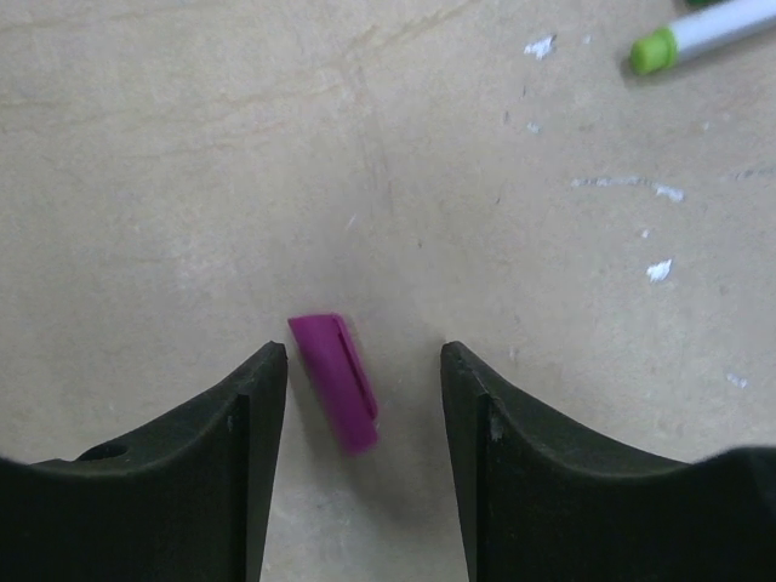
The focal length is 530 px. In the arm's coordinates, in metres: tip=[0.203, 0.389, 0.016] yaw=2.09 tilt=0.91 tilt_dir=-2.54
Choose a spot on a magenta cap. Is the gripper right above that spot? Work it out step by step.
Magenta cap: at (331, 360)
Where the gripper would land: (365, 352)
Gap right in the image ≈ -0.009 m
Gap up in the image ≈ -0.002 m
Image right, in the arm's axes = (cos(yaw), sin(yaw)) = (cos(2.09), sin(2.09)) = (-0.496, 0.868)
Image up, in the arm's axes = (-sin(yaw), cos(yaw)) = (-0.868, -0.496)
Move = gap right × image right + gap up × image up = -0.009 × (-0.496, 0.868) + (-0.002) × (-0.868, -0.496) = (0.006, -0.007) m
Target = tip + move = (0.203, 0.389) + (0.006, -0.007) = (0.209, 0.382) m
Distance to move = √(0.006² + (-0.007)²) = 0.009 m
Lined up (within 0.02 m)? 0.009 < 0.02, so yes
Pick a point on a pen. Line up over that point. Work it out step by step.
Pen: at (663, 49)
Where the gripper would land: (365, 352)
Gap right in the image ≈ 0.081 m
Gap up in the image ≈ 0.081 m
Image right, in the arm's axes = (cos(yaw), sin(yaw)) = (cos(2.09), sin(2.09)) = (-0.496, 0.868)
Image up, in the arm's axes = (-sin(yaw), cos(yaw)) = (-0.868, -0.496)
Move = gap right × image right + gap up × image up = 0.081 × (-0.496, 0.868) + 0.081 × (-0.868, -0.496) = (-0.110, 0.030) m
Target = tip + move = (0.203, 0.389) + (-0.110, 0.030) = (0.093, 0.419) m
Distance to move = √((-0.110)² + 0.030²) = 0.114 m
Lined up before the move (within 0.02 m)? 0.114 ≥ 0.02, so no
